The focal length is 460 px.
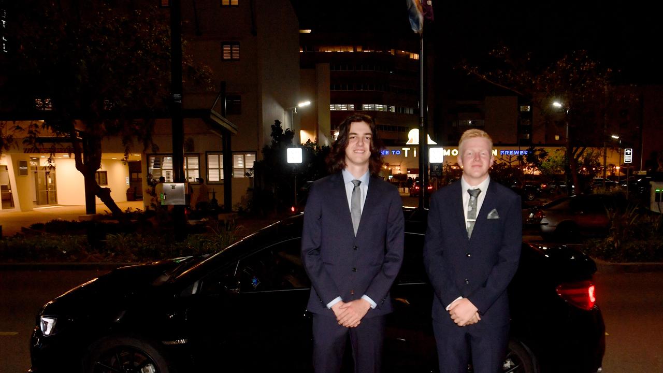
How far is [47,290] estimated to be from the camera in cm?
793

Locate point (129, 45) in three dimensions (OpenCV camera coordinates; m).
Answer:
(-5.70, -3.99, 12.96)

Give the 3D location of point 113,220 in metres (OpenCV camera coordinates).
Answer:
(-8.00, 1.24, 16.81)

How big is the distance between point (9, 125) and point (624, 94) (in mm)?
28302

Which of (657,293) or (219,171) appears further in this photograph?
(219,171)

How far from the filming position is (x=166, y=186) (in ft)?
31.2

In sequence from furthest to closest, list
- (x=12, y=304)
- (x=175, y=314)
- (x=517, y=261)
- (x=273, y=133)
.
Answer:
(x=273, y=133) > (x=12, y=304) > (x=175, y=314) > (x=517, y=261)

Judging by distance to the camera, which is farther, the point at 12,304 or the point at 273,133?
the point at 273,133

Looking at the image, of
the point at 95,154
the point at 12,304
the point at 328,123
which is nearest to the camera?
the point at 12,304

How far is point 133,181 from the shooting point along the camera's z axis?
105 ft

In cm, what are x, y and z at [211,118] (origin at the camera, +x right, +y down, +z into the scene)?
(-459, -259, 1747)

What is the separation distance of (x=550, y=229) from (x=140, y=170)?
27.9 m

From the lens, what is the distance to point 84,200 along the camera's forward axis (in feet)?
93.6

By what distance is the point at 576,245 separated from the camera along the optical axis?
474 inches

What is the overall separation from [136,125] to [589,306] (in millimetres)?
14154

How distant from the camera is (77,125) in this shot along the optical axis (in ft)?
61.4

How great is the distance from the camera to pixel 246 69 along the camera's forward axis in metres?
23.3

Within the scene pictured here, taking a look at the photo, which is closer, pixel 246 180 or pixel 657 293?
pixel 657 293

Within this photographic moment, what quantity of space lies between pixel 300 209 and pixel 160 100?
564 cm

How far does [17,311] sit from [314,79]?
44734 mm

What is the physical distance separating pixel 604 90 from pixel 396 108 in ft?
183

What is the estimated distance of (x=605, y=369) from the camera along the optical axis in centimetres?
460

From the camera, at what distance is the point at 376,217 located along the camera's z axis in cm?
282
